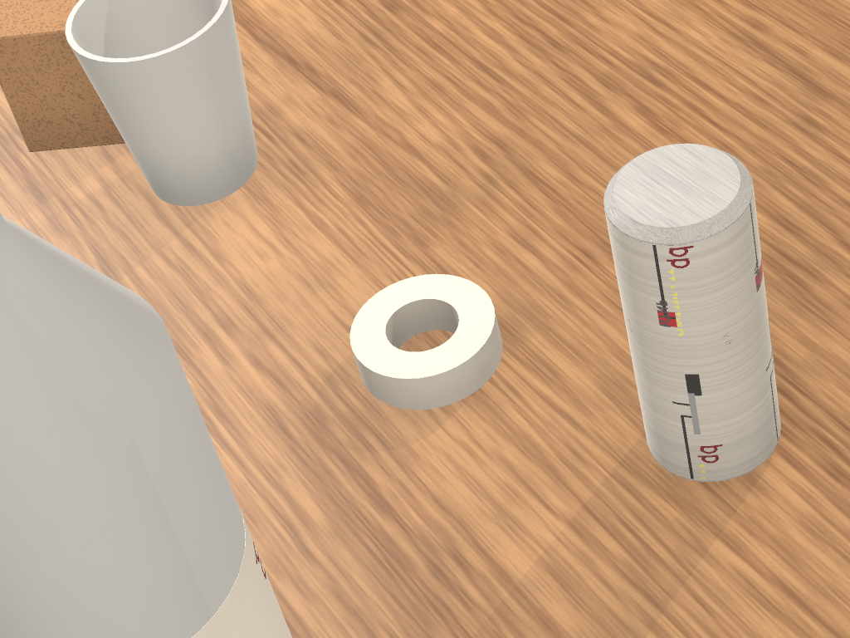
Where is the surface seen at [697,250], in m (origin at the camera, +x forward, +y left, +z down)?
(0.690, -0.095, -0.024)

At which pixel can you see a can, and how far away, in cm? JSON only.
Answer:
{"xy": [696, 309], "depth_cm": 70.9}

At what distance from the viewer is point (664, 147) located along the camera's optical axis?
0.719m

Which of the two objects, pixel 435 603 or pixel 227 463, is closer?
pixel 435 603

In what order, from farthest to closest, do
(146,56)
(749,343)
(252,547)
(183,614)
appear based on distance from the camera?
(146,56)
(749,343)
(252,547)
(183,614)

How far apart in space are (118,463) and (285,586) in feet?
0.888

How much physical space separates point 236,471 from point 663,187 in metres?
0.237

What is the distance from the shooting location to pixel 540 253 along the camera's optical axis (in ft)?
2.930

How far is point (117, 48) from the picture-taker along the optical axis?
960 mm

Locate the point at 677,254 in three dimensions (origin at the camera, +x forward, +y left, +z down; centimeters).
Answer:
(69.1, -8.8, -2.2)

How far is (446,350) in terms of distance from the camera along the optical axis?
0.833 meters

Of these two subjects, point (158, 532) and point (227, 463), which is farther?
point (227, 463)

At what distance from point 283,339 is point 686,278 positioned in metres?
0.245

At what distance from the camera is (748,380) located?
741 millimetres

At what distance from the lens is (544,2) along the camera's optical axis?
1031mm

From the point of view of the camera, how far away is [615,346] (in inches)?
33.14

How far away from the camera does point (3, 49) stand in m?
0.981

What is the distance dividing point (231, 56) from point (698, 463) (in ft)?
1.012
